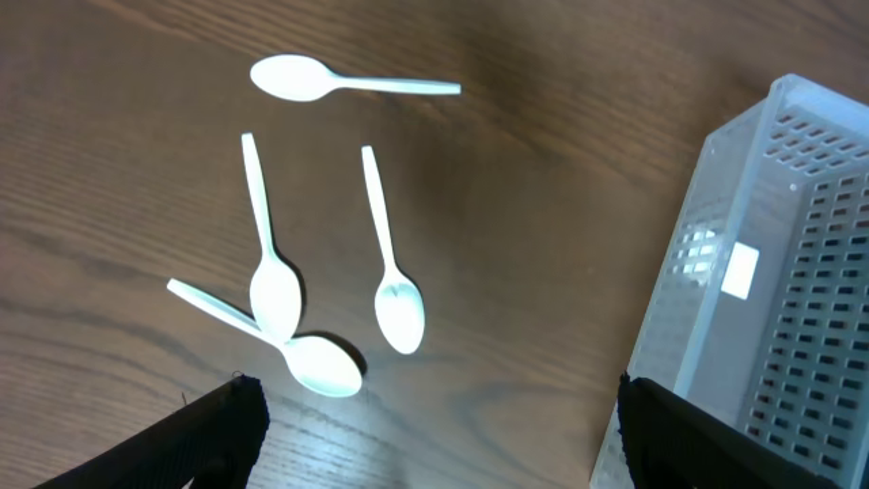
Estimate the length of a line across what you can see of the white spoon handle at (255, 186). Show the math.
True size ≈ 10.0 cm
Edges: (246, 133), (268, 253)
Size in pixels = √((268 - 246)² + (253 - 133)²) = 122 px
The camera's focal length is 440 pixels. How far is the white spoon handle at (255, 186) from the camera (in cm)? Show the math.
Depth = focal length · true size / size in pixels = 440 · 10.0 / 122 = 36.1 cm
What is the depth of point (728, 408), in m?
0.366
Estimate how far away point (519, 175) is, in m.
0.373
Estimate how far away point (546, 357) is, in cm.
35.9
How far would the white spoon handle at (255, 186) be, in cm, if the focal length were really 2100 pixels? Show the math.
Depth = focal length · true size / size in pixels = 2100 · 10.0 / 122 = 172.1 cm
